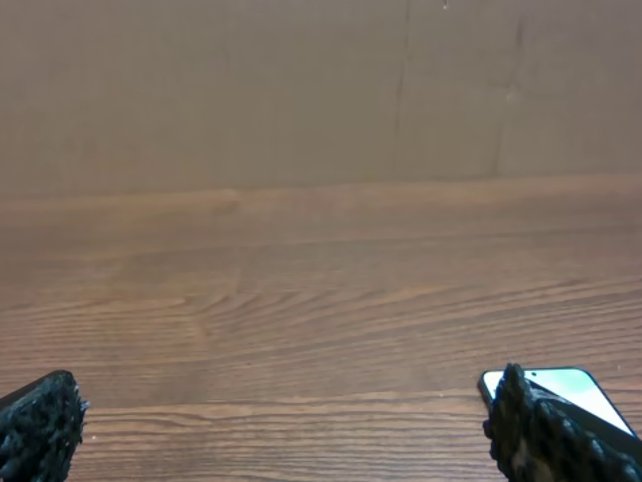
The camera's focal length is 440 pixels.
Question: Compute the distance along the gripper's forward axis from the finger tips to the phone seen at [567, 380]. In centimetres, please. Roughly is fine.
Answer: 15 cm.

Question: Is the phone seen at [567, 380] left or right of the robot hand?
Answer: Right.

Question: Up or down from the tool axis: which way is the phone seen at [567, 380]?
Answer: Down.

